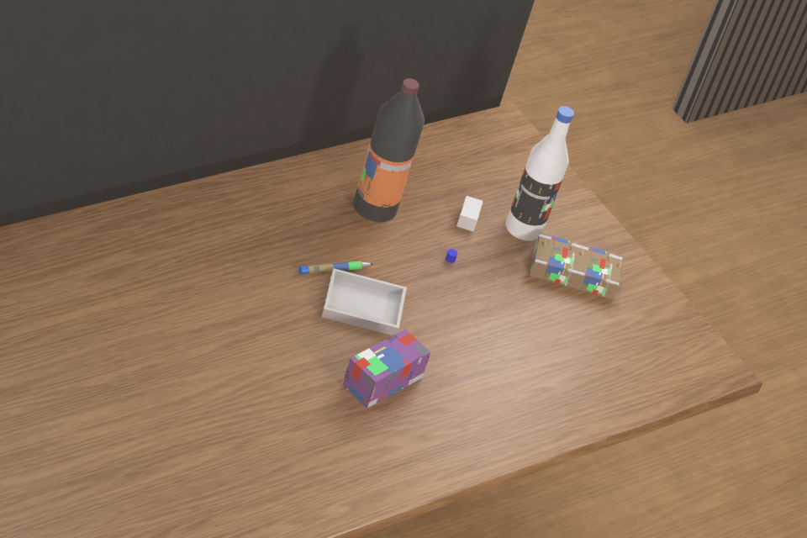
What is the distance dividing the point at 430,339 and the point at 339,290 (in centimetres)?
19.4

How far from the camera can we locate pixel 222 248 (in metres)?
3.896

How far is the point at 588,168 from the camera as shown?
529.6 centimetres

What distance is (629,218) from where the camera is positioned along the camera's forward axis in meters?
5.189

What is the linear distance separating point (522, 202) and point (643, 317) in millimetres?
322

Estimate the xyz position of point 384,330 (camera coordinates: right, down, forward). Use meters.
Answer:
(-0.035, 0.113, 3.827)

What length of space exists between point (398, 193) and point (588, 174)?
4.448 ft

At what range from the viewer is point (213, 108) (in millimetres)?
3977

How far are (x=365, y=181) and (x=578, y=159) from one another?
4.644 ft

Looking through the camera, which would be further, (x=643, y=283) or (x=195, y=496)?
(x=643, y=283)

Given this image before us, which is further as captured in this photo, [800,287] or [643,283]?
[800,287]

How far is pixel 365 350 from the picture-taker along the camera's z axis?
3.687 metres

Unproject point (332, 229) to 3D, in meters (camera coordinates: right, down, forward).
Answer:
(-0.136, -0.075, 4.002)

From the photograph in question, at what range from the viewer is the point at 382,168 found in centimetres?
395.7

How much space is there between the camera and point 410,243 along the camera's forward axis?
4.025m

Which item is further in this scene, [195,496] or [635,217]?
[635,217]

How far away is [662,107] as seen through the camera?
5556 mm
